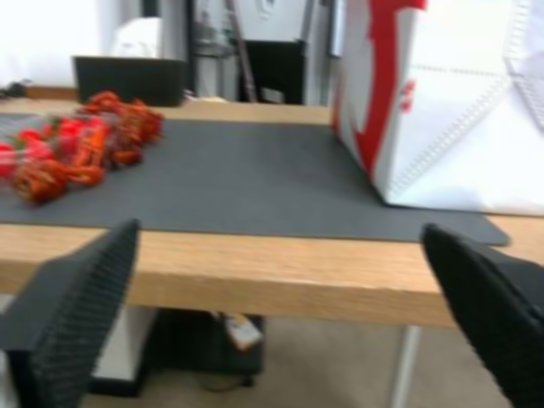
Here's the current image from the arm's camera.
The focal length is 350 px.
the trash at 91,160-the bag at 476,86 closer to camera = bag
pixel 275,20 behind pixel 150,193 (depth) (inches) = 92.8
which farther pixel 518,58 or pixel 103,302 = pixel 518,58
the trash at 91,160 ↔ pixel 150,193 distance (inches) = 3.2
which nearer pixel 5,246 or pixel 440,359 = pixel 5,246
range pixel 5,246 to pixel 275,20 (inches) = 105.9
